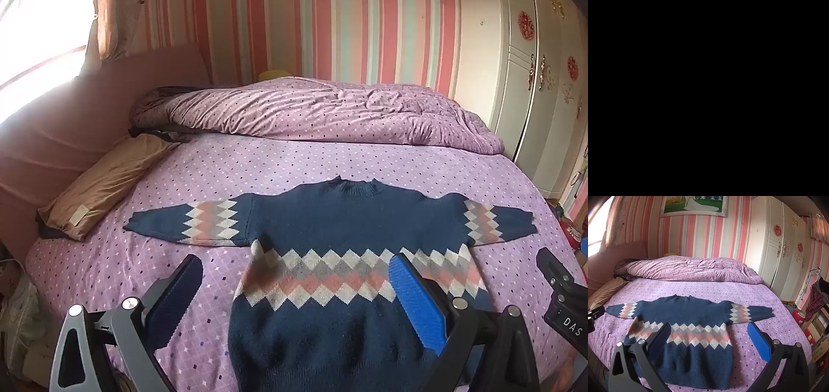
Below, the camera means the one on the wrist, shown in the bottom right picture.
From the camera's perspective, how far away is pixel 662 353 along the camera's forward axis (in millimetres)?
296

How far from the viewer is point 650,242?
148.6 cm

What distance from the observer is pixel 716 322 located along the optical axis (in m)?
0.503

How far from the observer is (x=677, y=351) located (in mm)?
312

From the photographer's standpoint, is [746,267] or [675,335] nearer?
[675,335]

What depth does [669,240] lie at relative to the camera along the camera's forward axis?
152.7cm

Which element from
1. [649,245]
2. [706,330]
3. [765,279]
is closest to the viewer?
[706,330]

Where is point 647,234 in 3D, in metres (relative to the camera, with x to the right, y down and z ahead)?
(-1.327, -1.323, 1.376)

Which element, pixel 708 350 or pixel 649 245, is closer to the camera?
pixel 708 350

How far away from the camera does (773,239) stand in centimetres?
100.8

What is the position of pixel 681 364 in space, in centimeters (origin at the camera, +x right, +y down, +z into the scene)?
(-10.2, 26.0, 27.0)

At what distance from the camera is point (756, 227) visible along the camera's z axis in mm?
1152

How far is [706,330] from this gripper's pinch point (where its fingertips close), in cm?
35.2

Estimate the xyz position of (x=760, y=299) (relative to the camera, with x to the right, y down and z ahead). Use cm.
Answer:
(47.5, 3.8, 76.1)

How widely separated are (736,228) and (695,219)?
81.5 centimetres

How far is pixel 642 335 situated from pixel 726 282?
0.911m

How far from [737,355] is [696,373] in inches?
7.54

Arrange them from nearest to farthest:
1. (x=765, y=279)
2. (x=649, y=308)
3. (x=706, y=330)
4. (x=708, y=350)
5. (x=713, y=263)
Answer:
(x=708, y=350), (x=706, y=330), (x=649, y=308), (x=713, y=263), (x=765, y=279)

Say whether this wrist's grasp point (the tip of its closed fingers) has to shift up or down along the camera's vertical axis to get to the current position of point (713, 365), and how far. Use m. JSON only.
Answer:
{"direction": "down", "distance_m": 0.240}

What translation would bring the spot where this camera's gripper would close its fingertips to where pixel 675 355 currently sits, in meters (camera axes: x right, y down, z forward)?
(-0.129, 0.201, 0.164)

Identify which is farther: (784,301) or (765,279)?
(784,301)

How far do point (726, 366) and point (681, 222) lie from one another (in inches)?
82.12

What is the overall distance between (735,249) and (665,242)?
1453 mm

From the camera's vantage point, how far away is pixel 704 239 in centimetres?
156.6

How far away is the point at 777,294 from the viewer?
1.511m

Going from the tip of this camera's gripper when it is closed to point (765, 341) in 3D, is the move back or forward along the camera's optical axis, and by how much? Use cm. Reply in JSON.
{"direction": "back", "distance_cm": 6.0}

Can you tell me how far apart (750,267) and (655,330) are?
1697mm
